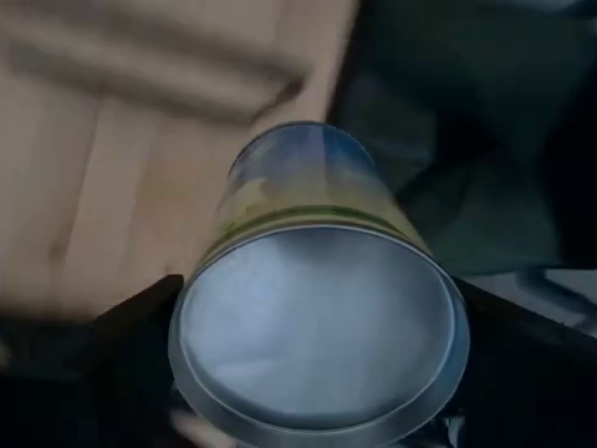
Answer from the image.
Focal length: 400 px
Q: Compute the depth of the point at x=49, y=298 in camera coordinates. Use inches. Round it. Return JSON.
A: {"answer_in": 14}
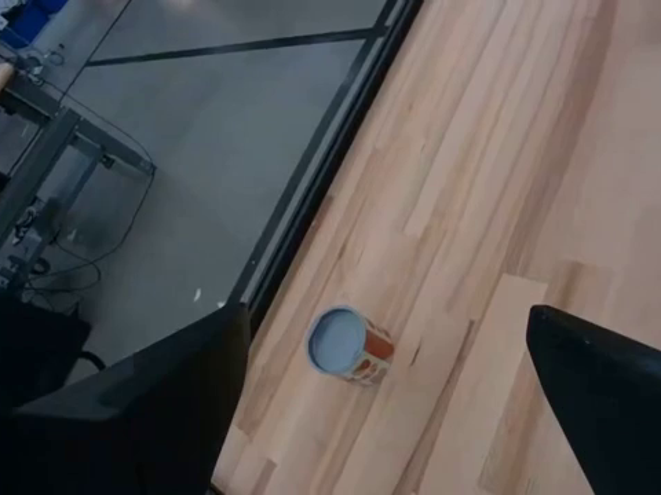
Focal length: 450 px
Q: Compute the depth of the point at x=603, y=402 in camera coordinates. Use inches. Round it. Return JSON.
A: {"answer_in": 3}
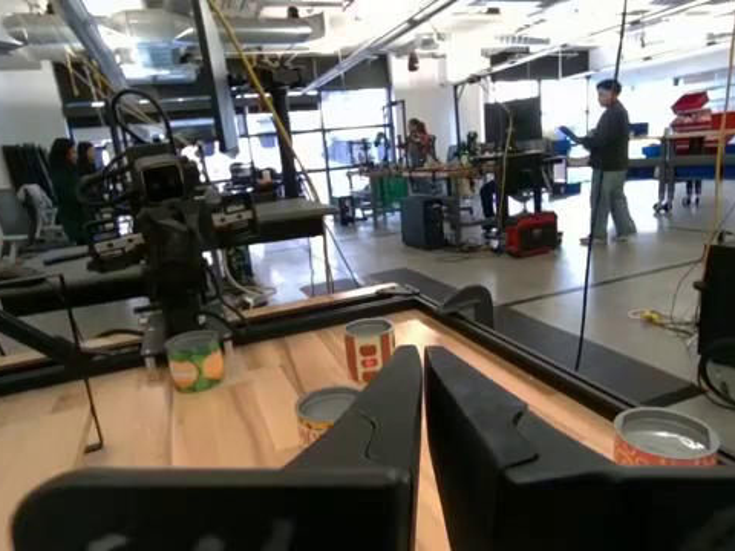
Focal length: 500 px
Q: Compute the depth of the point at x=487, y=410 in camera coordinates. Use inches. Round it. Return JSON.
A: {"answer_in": 3}
